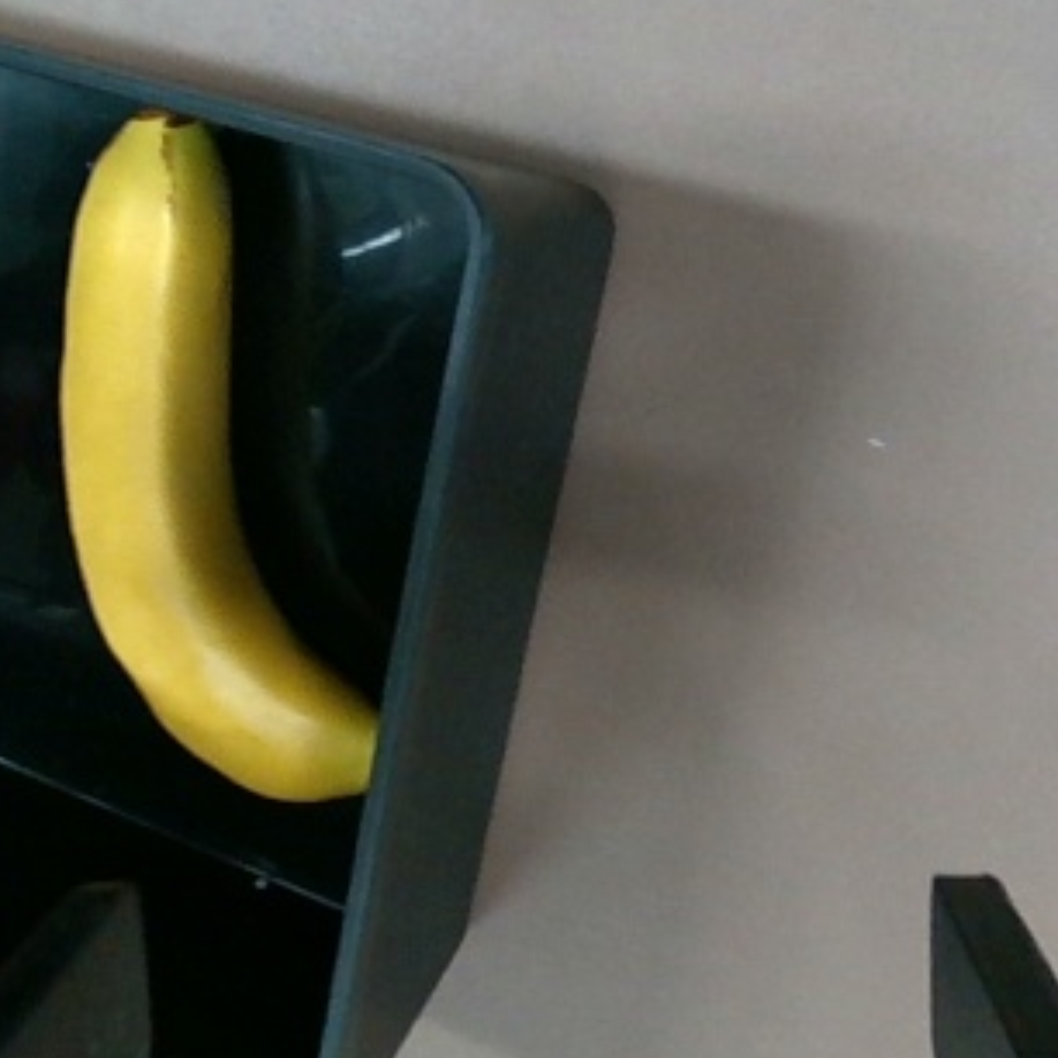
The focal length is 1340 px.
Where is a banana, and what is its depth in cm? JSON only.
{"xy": [240, 689], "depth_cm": 34.2}
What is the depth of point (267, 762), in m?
0.34
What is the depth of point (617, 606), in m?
0.35
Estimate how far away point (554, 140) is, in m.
0.33
